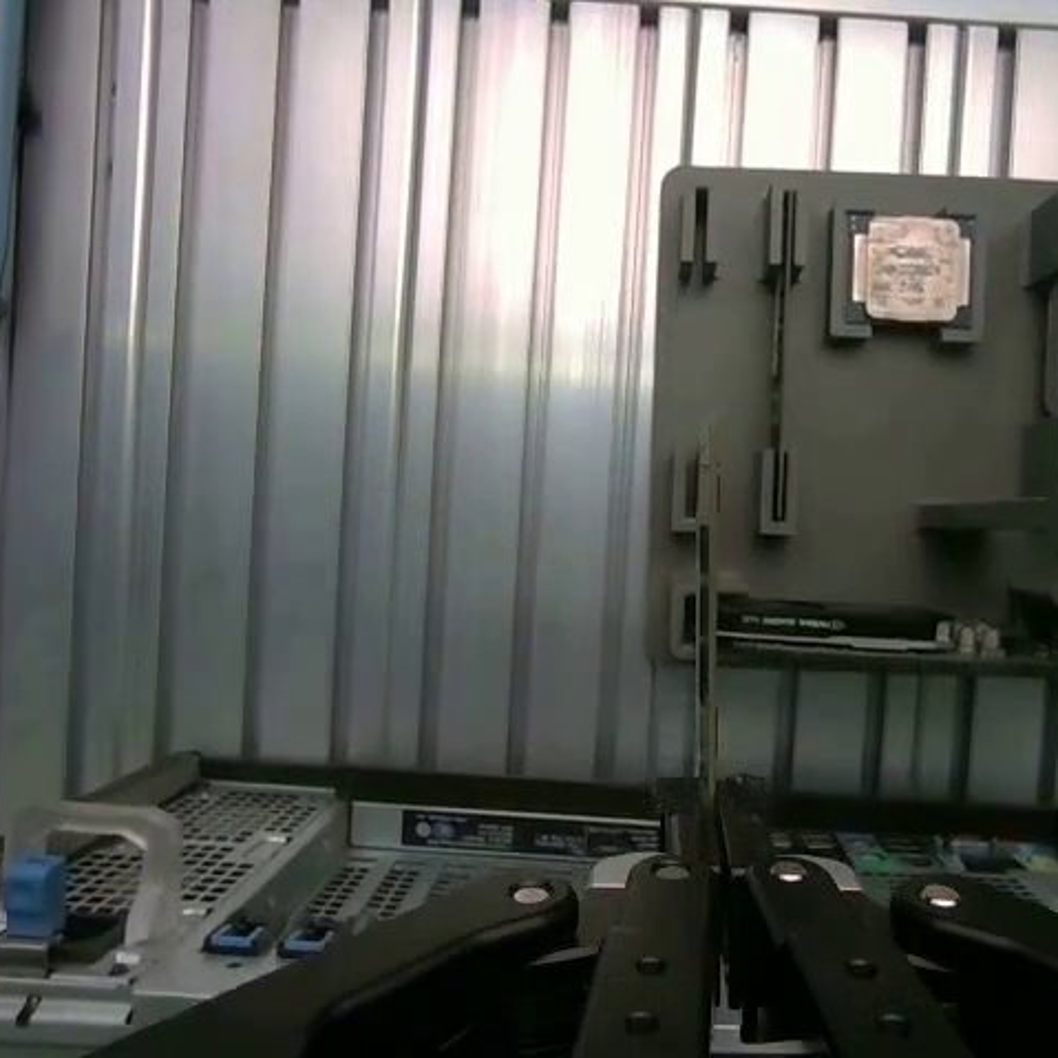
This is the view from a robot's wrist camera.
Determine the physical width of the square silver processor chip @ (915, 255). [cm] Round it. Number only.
4
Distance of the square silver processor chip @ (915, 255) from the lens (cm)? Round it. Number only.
36
